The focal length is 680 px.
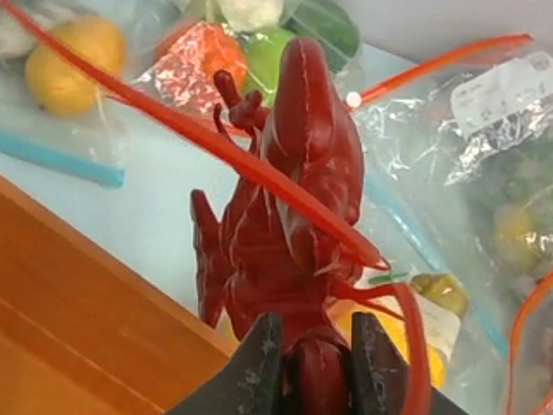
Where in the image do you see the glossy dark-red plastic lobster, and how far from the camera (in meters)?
(300, 157), 0.151 meters

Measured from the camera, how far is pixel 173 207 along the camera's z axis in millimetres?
560

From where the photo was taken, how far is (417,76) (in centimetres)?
67.6

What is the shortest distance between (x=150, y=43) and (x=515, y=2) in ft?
1.32

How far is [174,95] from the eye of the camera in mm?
562

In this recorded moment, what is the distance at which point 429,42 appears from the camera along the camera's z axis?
2.548 ft

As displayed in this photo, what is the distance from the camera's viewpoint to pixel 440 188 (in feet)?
2.26

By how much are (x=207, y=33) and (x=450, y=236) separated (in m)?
0.31

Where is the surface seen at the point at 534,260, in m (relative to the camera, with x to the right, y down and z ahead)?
(0.257, 0.052, 0.651)

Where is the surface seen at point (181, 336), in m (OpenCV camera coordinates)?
(-0.056, 0.076, 0.398)

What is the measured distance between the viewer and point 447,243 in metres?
0.67

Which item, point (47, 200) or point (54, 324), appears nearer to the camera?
point (54, 324)

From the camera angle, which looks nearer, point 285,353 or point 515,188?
point 285,353

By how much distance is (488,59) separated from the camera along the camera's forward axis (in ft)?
2.29

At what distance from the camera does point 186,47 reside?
565mm

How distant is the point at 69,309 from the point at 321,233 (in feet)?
1.03

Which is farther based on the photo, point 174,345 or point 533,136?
point 533,136
